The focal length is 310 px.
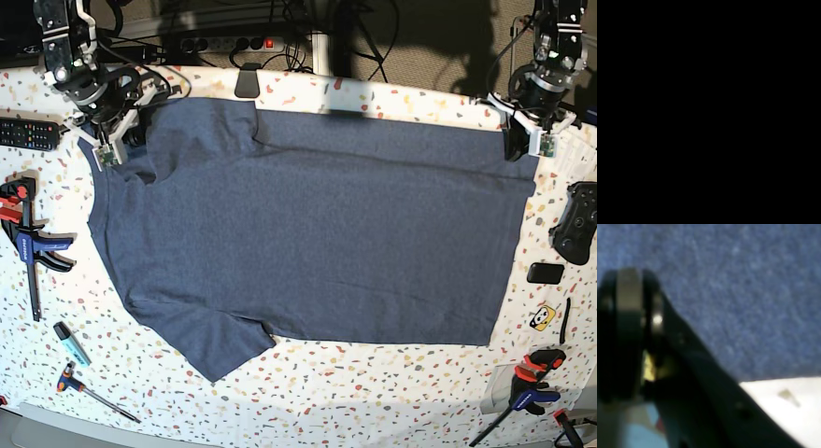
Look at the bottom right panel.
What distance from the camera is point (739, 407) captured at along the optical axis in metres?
0.071

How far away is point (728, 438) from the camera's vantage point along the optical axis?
0.063m

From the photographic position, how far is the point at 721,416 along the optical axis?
0.220 ft

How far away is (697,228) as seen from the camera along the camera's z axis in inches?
6.38

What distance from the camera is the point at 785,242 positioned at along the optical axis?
0.169 meters

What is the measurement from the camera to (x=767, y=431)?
0.067 m
